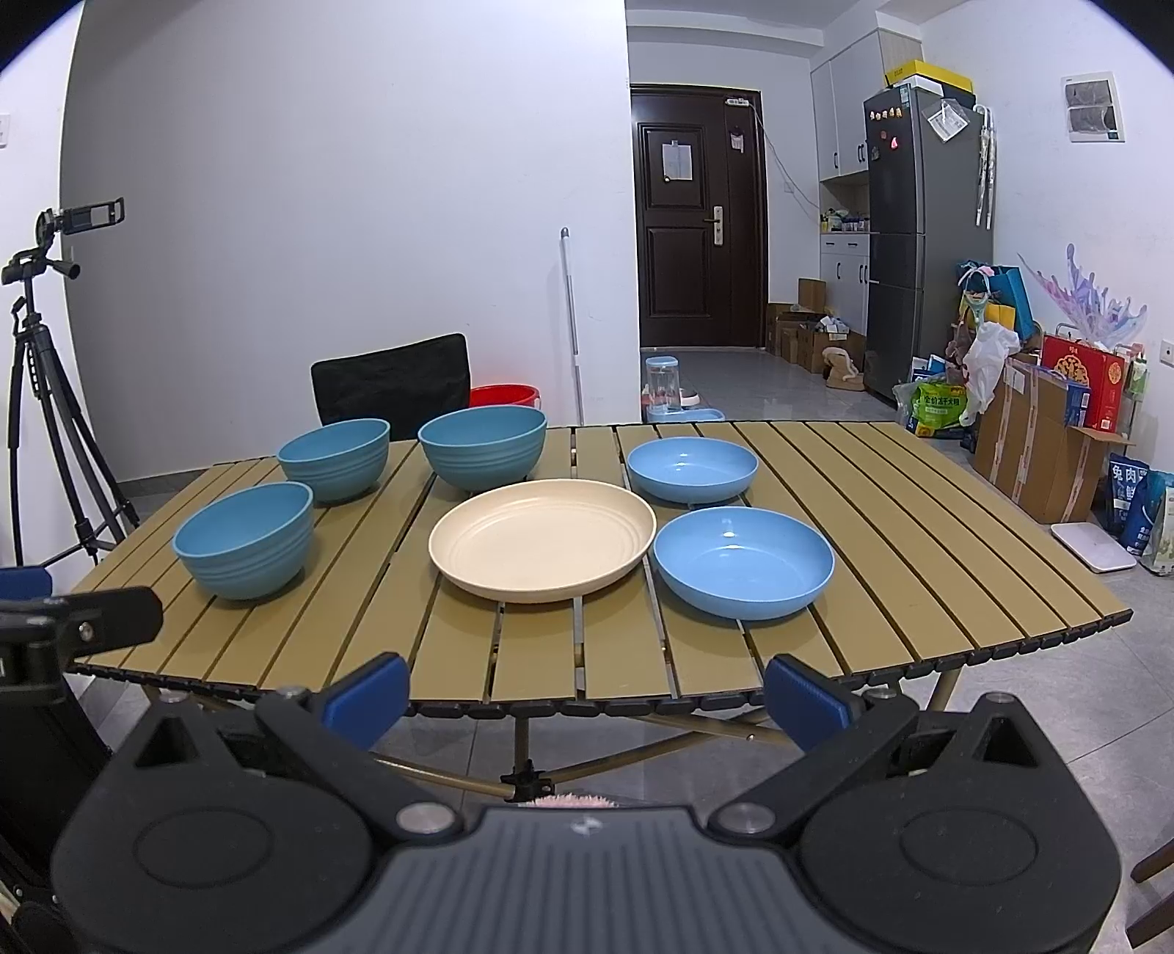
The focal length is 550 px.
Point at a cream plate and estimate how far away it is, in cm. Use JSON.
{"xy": [541, 540], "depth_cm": 48.5}
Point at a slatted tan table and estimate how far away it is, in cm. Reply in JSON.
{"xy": [916, 528], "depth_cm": 49.0}
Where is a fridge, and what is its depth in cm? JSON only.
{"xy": [916, 242], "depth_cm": 206.8}
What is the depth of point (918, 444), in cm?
69.7
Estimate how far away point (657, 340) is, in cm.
406.7
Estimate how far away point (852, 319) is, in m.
3.36
